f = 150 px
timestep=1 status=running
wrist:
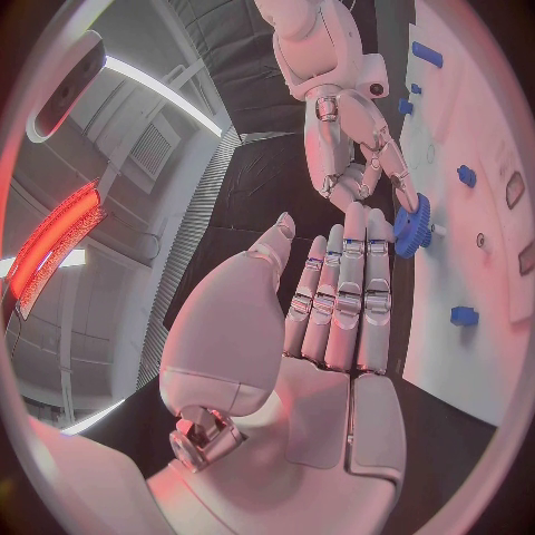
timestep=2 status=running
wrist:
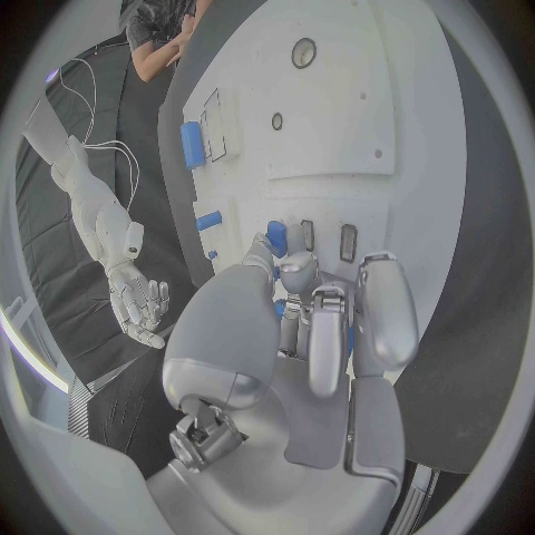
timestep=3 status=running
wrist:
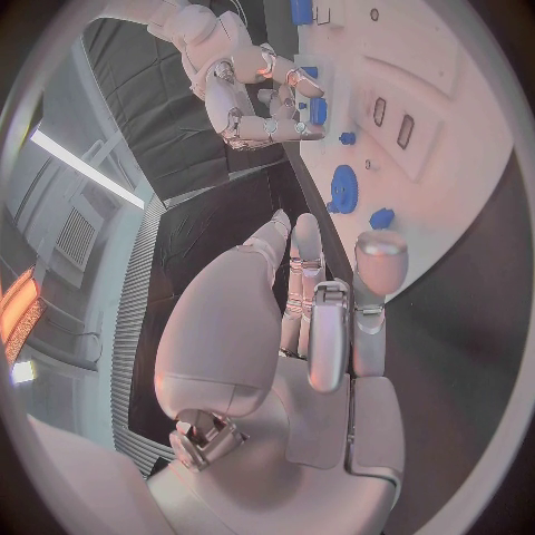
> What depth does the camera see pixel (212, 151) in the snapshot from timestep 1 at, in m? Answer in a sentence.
It's roughly 1.75 metres from the lens.
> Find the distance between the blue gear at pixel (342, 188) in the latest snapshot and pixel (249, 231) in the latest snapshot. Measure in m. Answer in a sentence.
My estimate is 0.88 metres.
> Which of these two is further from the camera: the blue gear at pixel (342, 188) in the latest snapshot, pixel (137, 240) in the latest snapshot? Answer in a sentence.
It's pixel (137, 240) in the latest snapshot.
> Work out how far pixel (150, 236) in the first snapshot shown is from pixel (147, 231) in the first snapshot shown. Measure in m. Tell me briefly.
Roughly 0.10 metres in a straight line.
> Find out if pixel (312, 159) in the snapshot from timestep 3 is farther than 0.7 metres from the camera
No
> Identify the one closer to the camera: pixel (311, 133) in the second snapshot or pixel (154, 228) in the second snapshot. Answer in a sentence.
Pixel (311, 133) in the second snapshot is nearer the lens.
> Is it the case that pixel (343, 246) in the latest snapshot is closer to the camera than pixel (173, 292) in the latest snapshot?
Yes
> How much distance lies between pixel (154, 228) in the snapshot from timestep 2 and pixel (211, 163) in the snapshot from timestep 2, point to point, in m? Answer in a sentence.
That's roughly 0.86 metres.
